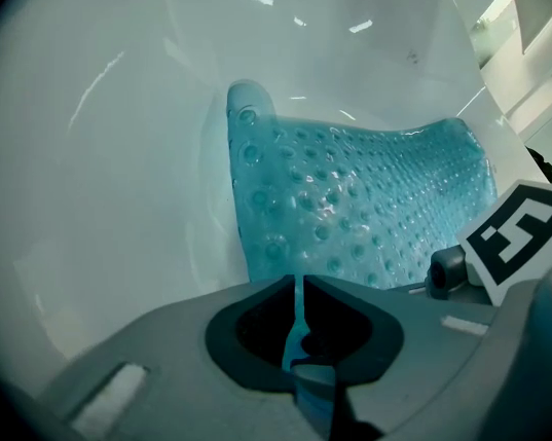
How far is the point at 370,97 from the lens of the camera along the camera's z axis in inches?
9.52

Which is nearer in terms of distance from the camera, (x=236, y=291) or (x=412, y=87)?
(x=236, y=291)

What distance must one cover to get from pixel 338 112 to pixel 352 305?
339mm

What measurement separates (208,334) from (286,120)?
26.7 cm

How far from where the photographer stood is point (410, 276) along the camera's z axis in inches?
7.47

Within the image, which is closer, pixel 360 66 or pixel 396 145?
pixel 360 66

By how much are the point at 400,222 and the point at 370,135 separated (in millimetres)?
223

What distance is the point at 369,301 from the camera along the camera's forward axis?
63 mm

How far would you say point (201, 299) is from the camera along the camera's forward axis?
0.075 metres

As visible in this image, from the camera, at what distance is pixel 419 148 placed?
32.7 cm

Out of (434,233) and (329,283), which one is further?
(434,233)

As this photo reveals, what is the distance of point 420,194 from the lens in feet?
0.914

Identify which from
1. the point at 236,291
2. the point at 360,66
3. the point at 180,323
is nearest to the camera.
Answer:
the point at 180,323

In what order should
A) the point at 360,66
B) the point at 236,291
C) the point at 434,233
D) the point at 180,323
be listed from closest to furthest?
the point at 180,323, the point at 236,291, the point at 360,66, the point at 434,233

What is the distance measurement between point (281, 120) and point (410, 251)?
1.011ft

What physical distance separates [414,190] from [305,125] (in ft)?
0.971

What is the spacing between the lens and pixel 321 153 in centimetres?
22.2

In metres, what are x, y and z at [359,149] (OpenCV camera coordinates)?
(0.163, -0.139, 0.258)

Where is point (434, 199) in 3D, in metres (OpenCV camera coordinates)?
(0.420, -0.044, 0.289)

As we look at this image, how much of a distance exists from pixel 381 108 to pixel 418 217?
0.277 meters

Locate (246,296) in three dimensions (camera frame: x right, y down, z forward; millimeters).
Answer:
(-16, 40, 79)

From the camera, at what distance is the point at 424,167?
0.314 metres

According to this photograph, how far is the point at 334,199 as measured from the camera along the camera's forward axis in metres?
0.199
